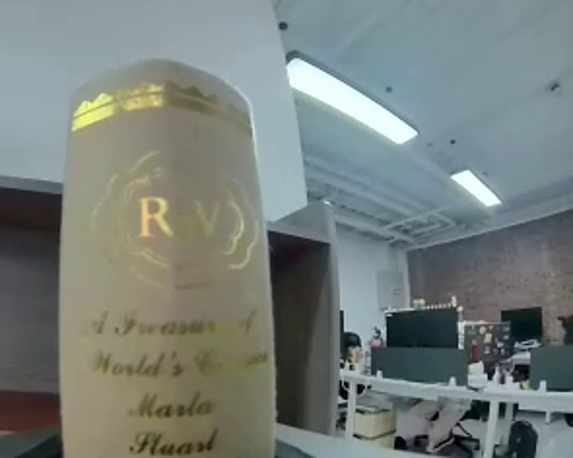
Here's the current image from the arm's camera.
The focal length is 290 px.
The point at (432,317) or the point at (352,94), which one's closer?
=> point at (352,94)
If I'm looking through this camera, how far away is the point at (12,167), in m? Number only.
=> 0.27
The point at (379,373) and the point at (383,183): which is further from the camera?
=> point at (383,183)
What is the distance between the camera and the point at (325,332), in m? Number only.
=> 0.37
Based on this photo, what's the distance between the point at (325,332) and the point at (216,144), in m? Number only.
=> 0.34
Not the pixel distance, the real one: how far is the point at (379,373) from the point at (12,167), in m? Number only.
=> 2.73
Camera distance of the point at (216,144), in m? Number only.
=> 0.07
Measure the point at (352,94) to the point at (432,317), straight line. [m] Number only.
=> 1.66
